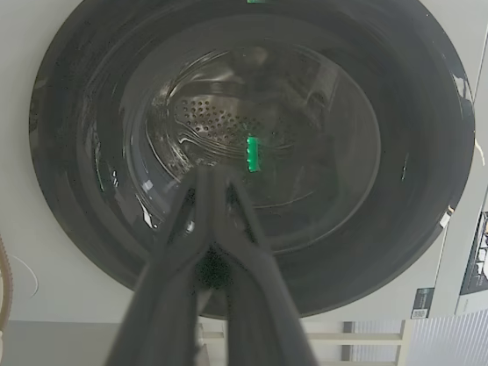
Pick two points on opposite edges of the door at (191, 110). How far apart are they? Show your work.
Real size ≈ 46.3 cm
Opposite edges: (34, 85), (469, 154)
Apparent size = √((469 − 34)² + (154 − 85)²) = 440 px
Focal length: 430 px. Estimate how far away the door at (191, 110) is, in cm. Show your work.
Depth = focal length × real size ÷ apparent size = 430 × 46.3 ÷ 440 = 45.2 cm
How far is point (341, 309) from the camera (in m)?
0.633
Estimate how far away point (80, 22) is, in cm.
41.4
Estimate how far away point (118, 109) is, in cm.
49.2
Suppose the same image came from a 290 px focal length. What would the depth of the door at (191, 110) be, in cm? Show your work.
Depth = focal length × real size ÷ apparent size = 290 × 46.3 ÷ 440 = 30.5 cm
